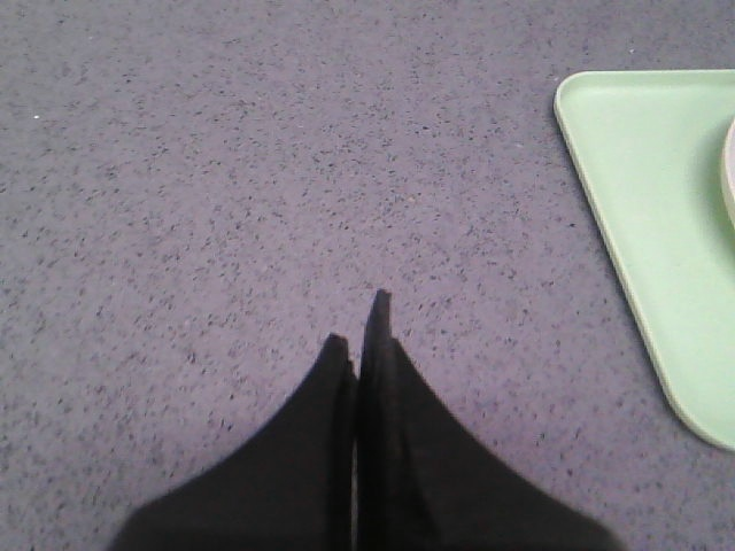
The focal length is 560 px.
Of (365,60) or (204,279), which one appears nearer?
(204,279)

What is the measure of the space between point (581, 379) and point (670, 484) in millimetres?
59

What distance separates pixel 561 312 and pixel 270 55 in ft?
0.90

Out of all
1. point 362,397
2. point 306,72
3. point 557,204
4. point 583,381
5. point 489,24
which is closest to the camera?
point 362,397

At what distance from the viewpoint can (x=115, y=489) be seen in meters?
0.25

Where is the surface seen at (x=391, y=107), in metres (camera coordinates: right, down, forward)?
(0.016, -0.101, 0.397)

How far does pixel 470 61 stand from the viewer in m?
0.43

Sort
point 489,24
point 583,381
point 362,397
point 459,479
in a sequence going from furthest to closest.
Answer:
point 489,24 > point 583,381 > point 362,397 > point 459,479

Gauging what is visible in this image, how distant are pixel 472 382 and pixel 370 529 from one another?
206mm

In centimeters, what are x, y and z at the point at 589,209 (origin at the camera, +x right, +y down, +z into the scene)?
(13.8, -2.5, 35.4)

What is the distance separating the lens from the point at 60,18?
428mm

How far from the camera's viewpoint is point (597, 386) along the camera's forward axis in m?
0.29

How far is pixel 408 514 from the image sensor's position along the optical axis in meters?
0.07

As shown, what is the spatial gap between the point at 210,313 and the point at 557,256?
200mm

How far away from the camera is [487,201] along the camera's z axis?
1.159ft

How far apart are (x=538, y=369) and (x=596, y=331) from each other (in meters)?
0.04

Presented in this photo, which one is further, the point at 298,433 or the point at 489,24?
the point at 489,24

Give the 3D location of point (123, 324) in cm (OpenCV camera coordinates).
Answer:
(-12.6, 3.8, 29.2)

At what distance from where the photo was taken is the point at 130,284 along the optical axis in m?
0.30

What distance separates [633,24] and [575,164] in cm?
19.0

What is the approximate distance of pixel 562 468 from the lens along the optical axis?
26.4 cm

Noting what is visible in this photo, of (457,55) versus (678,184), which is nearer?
(678,184)

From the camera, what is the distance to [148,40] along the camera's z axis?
1.378ft
